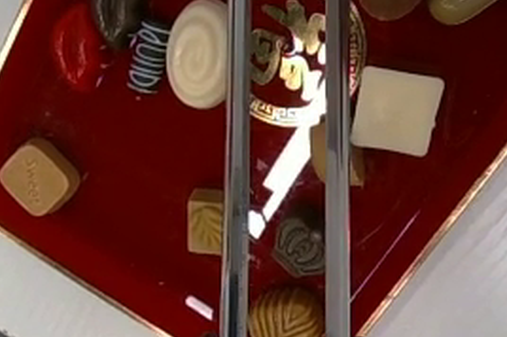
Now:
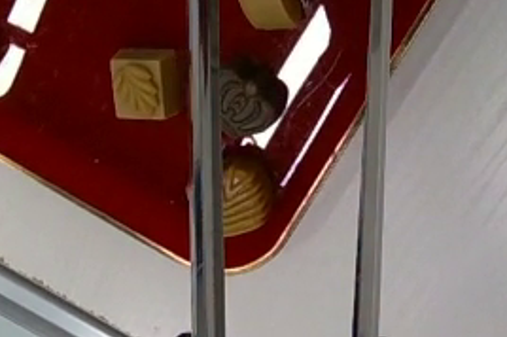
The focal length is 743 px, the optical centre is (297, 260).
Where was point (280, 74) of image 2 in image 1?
hidden
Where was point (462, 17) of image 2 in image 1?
out of view
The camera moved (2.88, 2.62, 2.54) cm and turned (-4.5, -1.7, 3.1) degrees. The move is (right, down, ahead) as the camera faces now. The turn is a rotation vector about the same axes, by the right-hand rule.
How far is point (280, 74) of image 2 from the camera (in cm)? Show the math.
Match in image 1: hidden, so can't triangulate
Depth by eye: about 25.5 cm
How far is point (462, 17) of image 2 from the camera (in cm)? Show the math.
Match in image 1: out of view, so can't triangulate
Depth by eye: about 24.2 cm
